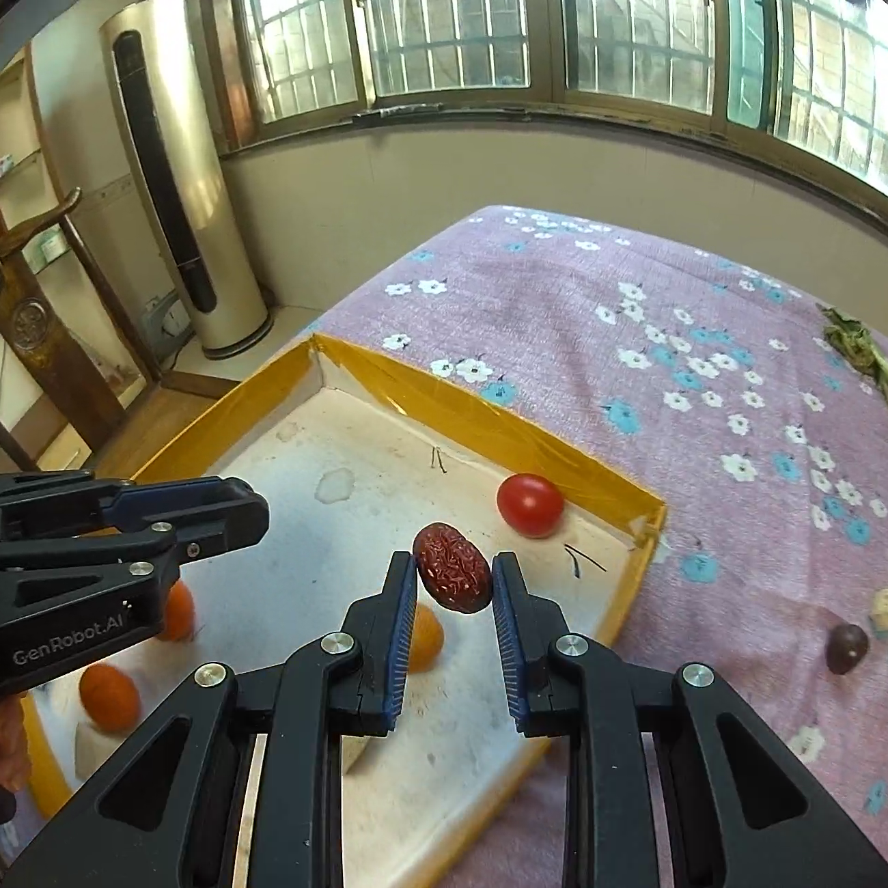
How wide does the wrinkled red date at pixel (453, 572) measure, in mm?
About 19 mm.
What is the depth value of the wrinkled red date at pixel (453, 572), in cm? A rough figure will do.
About 12 cm.
